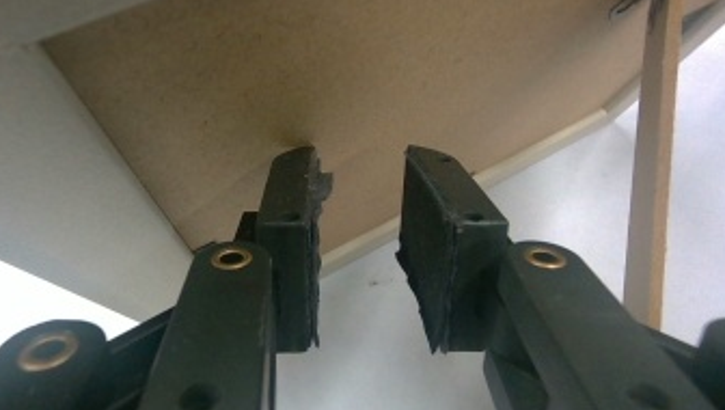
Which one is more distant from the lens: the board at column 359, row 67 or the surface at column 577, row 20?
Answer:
the surface at column 577, row 20
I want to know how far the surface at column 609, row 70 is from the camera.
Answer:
~22.5 cm
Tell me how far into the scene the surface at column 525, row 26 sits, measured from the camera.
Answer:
~15.0 cm
